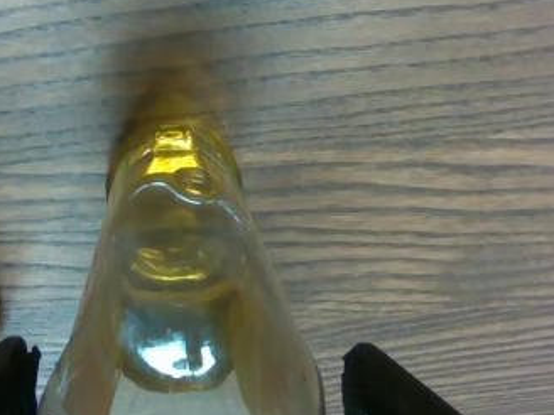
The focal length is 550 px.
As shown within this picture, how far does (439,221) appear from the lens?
0.713 feet

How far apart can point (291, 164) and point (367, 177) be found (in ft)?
0.095

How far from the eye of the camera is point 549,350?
9.84 inches

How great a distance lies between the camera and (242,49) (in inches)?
7.04

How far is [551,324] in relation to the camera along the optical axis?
245 millimetres

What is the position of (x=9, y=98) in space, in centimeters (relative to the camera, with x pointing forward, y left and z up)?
(16.9, 8.8, 3.6)

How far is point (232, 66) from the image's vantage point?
18.0cm

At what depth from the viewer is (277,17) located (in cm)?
17.8

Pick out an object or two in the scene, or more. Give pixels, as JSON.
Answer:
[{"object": "yellow bottle", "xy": [174, 289]}]

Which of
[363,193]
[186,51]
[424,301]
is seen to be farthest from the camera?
[424,301]

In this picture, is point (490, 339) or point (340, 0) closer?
point (340, 0)

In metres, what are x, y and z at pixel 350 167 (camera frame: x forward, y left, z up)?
(0.202, -0.026, 0.015)

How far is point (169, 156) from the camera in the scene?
174 mm

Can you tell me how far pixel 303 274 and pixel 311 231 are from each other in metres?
0.018

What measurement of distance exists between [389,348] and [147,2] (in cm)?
16.4

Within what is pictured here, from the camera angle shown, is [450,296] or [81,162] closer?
[81,162]

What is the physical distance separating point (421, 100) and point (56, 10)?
12.7 cm

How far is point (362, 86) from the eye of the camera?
0.630ft
